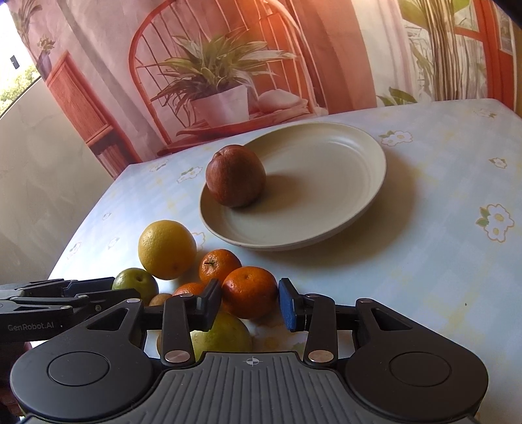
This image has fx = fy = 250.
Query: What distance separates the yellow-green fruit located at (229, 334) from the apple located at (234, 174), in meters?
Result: roughly 0.15 m
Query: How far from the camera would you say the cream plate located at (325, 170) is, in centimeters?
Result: roughly 25 cm
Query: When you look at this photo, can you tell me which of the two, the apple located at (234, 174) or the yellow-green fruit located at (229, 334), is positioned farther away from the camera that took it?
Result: the apple
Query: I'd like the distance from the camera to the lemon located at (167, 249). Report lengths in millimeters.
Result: roughly 200 mm
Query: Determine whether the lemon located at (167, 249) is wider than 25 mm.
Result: yes
